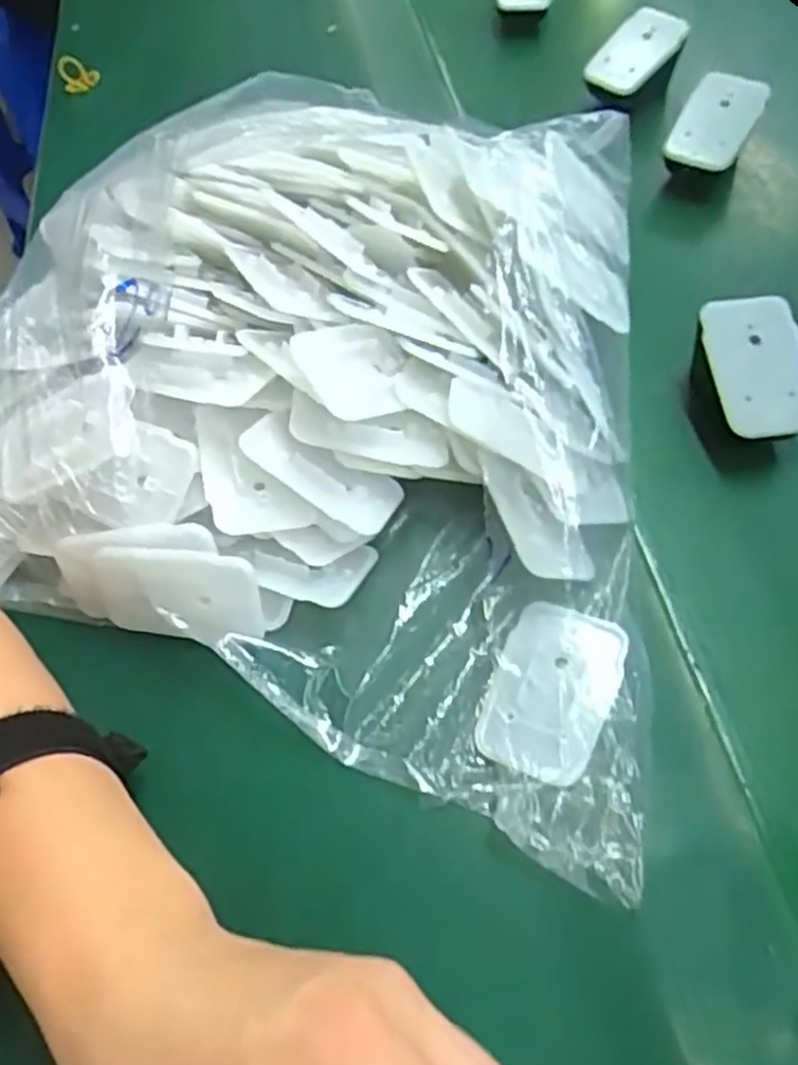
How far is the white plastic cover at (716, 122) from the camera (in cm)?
44.6
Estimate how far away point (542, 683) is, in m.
0.289
